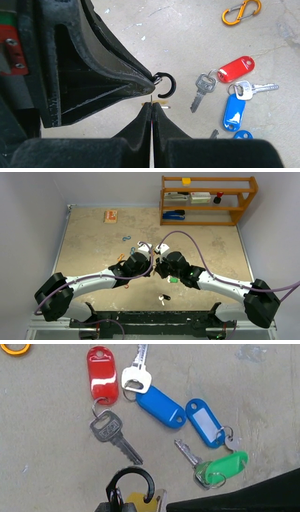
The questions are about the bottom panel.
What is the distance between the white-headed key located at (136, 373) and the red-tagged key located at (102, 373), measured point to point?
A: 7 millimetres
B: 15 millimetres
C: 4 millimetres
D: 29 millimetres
D
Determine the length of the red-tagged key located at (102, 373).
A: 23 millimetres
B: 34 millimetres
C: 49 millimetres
C
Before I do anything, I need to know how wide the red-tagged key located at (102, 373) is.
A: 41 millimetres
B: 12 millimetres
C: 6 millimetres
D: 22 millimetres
D
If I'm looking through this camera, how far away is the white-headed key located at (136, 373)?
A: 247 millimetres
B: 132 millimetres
A
